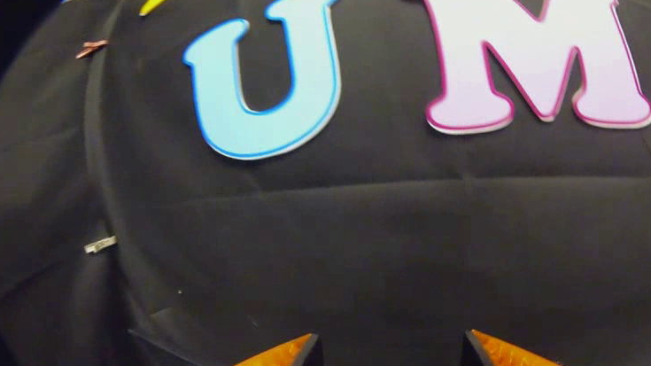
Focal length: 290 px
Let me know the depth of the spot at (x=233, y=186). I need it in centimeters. 51.0 cm
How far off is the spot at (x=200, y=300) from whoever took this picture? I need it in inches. 25.2 in
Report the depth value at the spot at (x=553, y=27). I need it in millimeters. 252 mm
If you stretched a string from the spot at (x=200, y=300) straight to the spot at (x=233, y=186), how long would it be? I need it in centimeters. 38.5 cm
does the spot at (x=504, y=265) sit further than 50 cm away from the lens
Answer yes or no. no
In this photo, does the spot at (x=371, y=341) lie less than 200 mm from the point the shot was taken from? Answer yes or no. no
